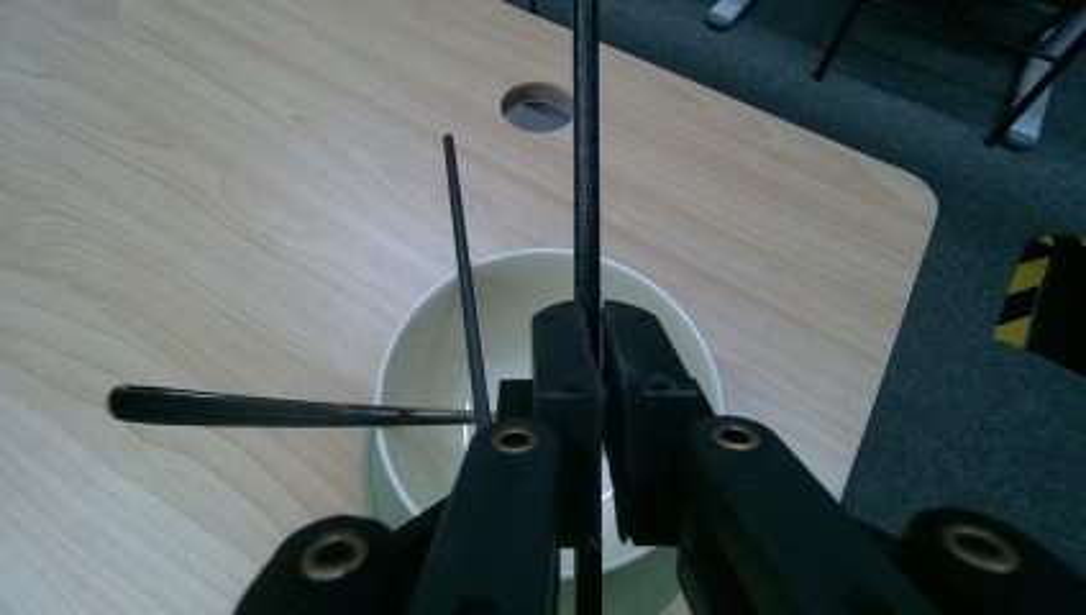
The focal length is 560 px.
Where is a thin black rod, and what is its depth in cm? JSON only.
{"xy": [142, 403], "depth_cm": 13.4}
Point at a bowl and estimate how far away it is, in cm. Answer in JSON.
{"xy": [521, 280], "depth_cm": 22.9}
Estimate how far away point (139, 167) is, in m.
0.329
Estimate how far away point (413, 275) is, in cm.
30.0
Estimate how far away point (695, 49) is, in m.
1.449
